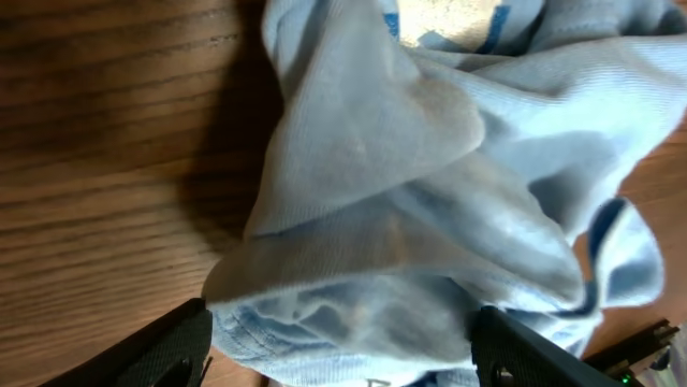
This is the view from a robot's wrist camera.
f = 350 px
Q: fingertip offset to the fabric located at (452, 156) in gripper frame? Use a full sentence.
In the end effector's own frame, reaching the fabric takes a move of 26 mm right, 45 mm up and 6 mm forward.

